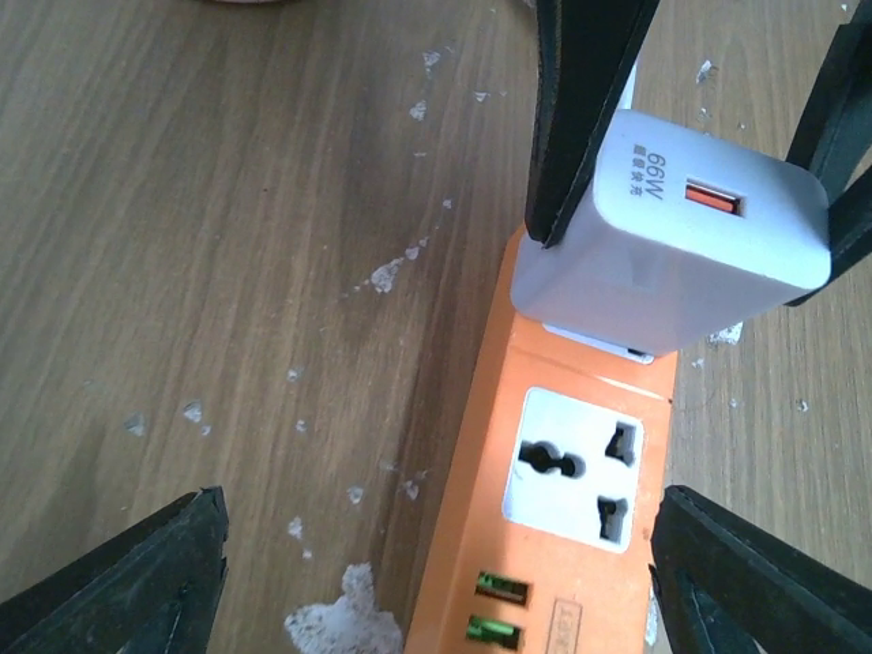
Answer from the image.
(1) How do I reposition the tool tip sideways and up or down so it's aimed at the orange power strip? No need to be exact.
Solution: Approximately 18 millimetres right and 35 millimetres down.
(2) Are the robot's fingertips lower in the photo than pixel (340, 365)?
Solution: Yes.
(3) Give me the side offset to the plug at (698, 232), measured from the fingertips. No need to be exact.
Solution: Probably 49 millimetres right.
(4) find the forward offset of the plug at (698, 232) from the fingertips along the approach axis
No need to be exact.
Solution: 27 millimetres.
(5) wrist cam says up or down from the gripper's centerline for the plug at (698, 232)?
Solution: Looks like up.
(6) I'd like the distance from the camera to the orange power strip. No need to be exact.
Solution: 124 millimetres, roughly.
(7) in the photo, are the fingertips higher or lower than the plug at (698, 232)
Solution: In the photo, the fingertips appear lower than the plug at (698, 232).
